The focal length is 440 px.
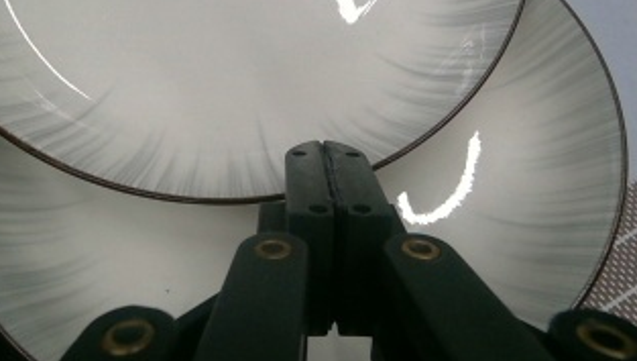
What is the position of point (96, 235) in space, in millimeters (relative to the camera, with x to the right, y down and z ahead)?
(-67, 17, 128)

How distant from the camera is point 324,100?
0.151 m

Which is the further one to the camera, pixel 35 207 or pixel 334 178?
pixel 35 207

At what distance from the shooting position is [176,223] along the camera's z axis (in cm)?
13.4

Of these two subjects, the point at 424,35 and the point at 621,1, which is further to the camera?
the point at 621,1

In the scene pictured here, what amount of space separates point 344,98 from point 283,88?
0.071 feet

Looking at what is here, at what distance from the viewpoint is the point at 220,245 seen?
0.131 metres

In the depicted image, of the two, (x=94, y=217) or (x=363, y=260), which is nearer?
(x=363, y=260)

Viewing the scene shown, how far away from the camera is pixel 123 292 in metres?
0.119

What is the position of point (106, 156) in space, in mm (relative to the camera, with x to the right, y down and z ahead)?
(-62, -7, 125)

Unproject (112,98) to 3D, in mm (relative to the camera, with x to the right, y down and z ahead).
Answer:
(-67, -26, 138)

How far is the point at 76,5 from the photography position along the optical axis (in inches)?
5.57

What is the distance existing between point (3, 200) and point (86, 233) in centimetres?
2.5

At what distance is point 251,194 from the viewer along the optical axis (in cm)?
13.0

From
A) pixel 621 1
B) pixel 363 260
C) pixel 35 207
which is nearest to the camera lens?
pixel 363 260

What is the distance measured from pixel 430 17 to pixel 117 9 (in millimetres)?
110

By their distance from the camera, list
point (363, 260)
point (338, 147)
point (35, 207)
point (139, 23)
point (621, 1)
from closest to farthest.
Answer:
point (363, 260), point (338, 147), point (35, 207), point (139, 23), point (621, 1)

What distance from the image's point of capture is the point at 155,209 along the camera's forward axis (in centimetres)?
13.5

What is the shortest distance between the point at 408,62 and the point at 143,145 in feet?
0.301

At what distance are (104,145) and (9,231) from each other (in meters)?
0.035

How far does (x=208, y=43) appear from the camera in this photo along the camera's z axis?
15.6 cm

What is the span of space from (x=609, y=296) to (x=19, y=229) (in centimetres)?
17.3

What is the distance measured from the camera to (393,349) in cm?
7.1
